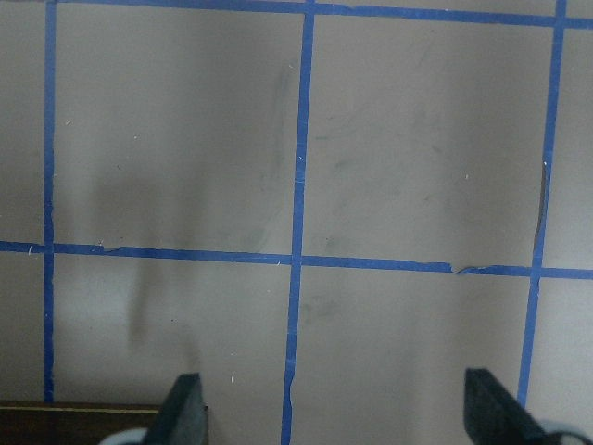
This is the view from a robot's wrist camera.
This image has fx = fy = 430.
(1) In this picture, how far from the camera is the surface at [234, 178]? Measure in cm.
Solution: 41.4
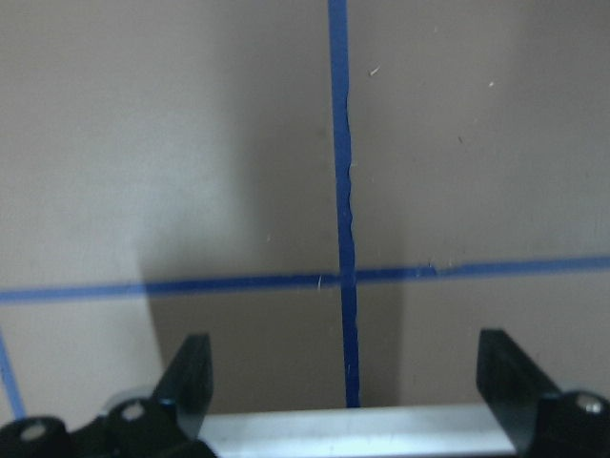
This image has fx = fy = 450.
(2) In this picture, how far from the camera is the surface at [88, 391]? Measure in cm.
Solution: 31.3
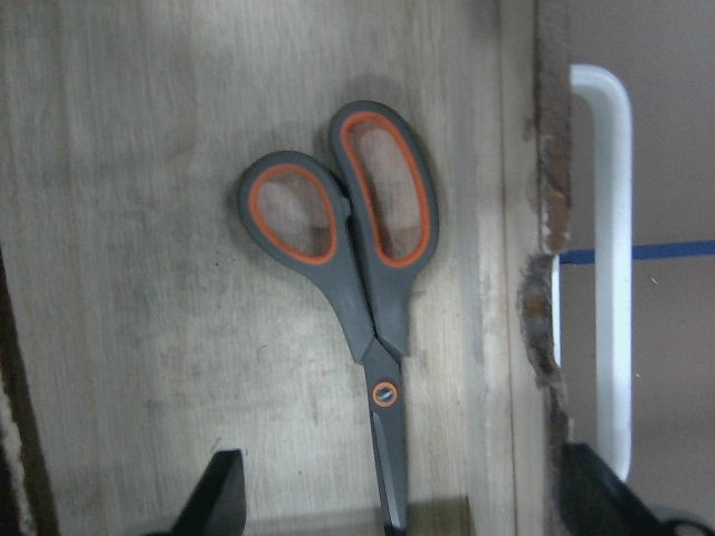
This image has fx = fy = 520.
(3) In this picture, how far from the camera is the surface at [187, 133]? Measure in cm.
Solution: 20.6
